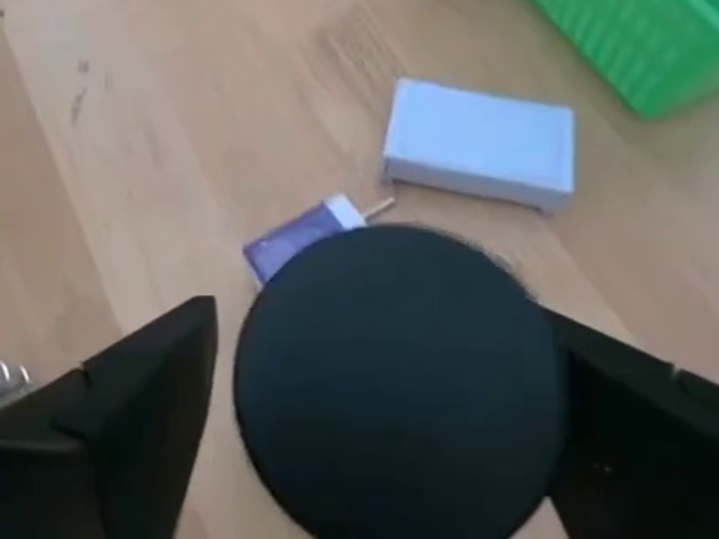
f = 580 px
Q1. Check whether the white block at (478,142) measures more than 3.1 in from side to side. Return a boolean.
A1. False

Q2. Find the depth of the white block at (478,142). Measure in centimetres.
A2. 19.3 cm

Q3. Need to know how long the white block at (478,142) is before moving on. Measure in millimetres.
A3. 63 mm

